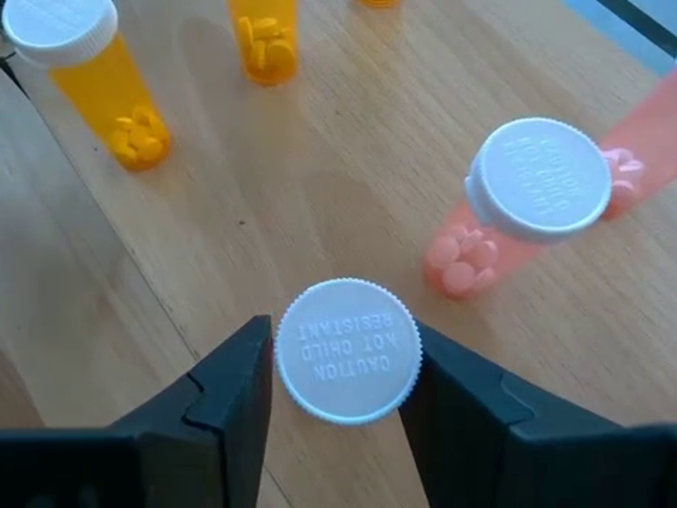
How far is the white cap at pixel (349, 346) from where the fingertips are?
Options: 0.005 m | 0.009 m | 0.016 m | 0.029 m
0.029 m
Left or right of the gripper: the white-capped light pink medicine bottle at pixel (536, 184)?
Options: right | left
right
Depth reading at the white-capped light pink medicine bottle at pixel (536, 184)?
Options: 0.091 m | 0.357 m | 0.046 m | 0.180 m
0.091 m
